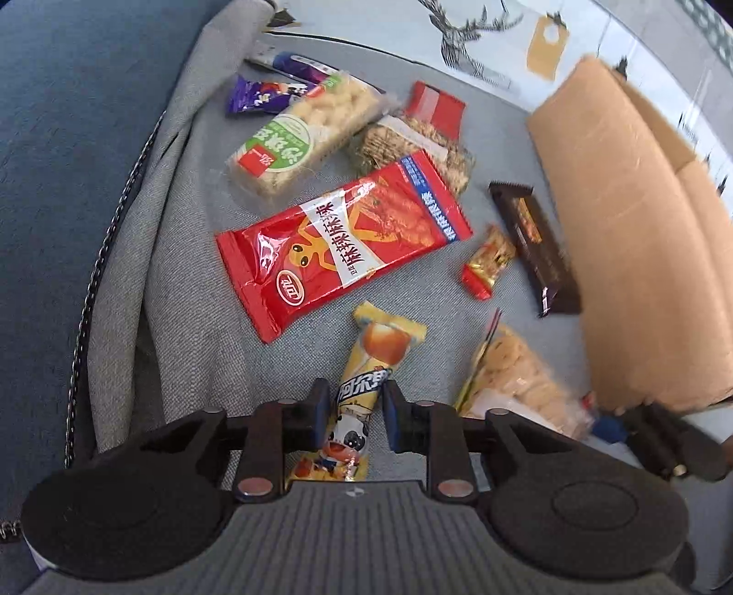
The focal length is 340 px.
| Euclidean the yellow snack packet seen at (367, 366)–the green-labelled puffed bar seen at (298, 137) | 139 mm |
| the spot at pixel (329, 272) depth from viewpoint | 182 mm |
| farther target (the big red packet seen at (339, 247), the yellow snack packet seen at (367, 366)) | the big red packet |
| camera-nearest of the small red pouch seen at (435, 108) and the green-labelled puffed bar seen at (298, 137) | the green-labelled puffed bar |
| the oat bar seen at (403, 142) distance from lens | 219 mm |
